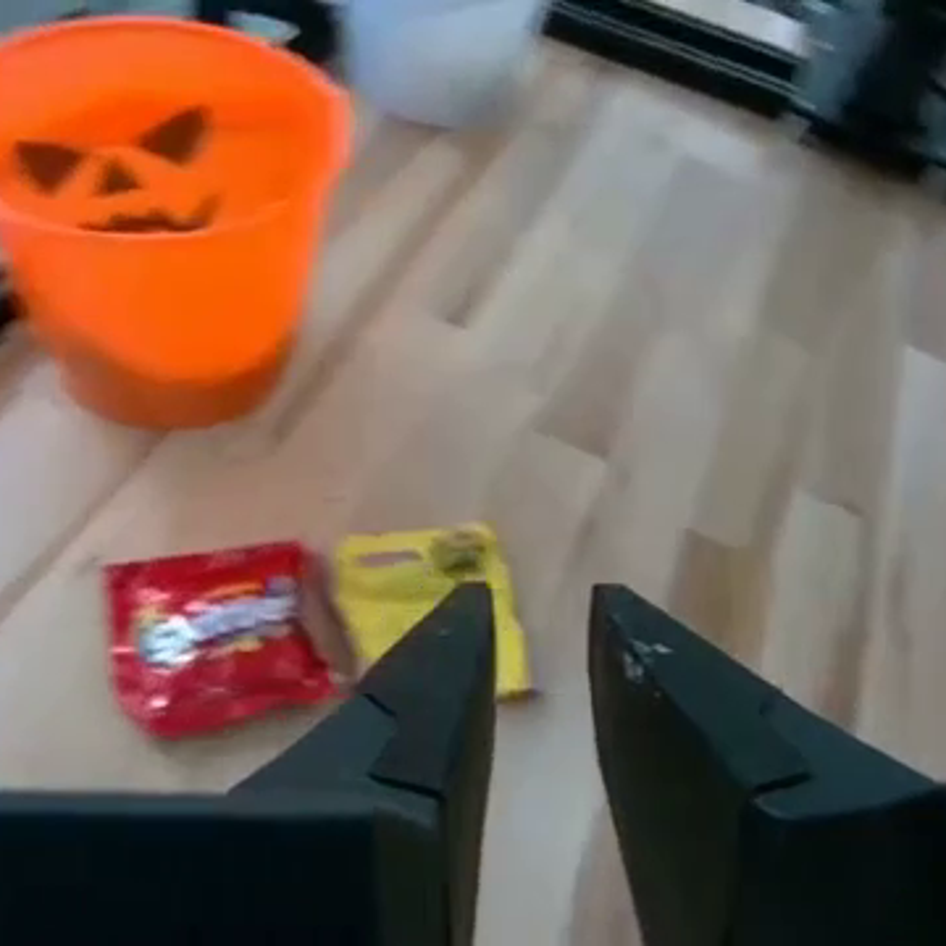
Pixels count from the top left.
### If each half of the frame held a separate inventory, which half's inventory, left or right, would be missing the orange bucket located at (x=135, y=135)?
right

### Sweeping your eyes across from the left edge, would the orange bucket located at (x=135, y=135) be seen before or after the midpoint?
before

### Reading the scene right to left like a line of text, which comes first, the yellow packet located at (x=398, y=568) or the red candy packet located at (x=216, y=660)?
the yellow packet

### A lid slides in horizontally and hides the yellow packet located at (x=398, y=568) only after hiding the red candy packet located at (x=216, y=660). From which side of the image does it enter: right or left?
left

